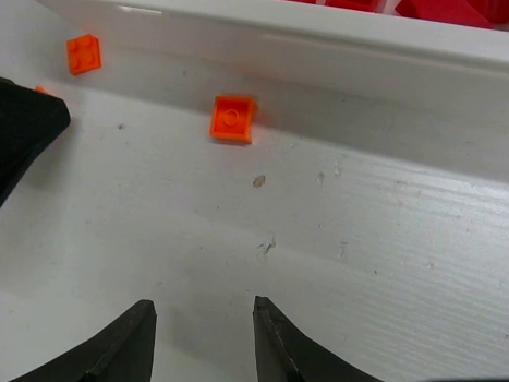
the orange lego @ (232,111) width, estimated (inches)	0.6
depth of the orange lego @ (232,111) (inches)	6.7
measured depth of the red lego @ (436,3) (inches)	5.3
est. distance the orange lego @ (232,111) to the red lego @ (436,3) (inches)	3.0
